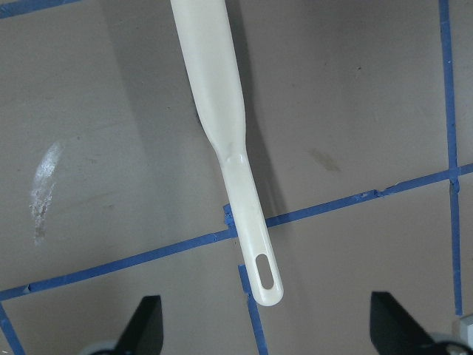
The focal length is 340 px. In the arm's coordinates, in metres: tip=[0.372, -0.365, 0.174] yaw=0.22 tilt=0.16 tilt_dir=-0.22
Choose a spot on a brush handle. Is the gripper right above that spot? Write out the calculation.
Brush handle: pixel (202, 25)
Spot straight below the gripper: (223, 204)
Offset right in the picture ≈ -0.016 m
Offset up in the picture ≈ 0.150 m
Picture right, in the arm's axes = (cos(yaw), sin(yaw)) = (cos(0.22), sin(0.22)) = (0.976, 0.218)
Picture up, in the arm's axes = (-sin(yaw), cos(yaw)) = (-0.218, 0.976)
Move = offset right · picture right + offset up · picture up = -0.016 · (0.976, 0.218) + 0.150 · (-0.218, 0.976) = (-0.048, 0.143) m
Goal = tip + move = (0.372, -0.365) + (-0.048, 0.143) = (0.324, -0.222) m
Distance to move = √((-0.048)² + 0.143²) = 0.151 m
Lined up (within 0.02 m)? 0.151 ≥ 0.02, so no
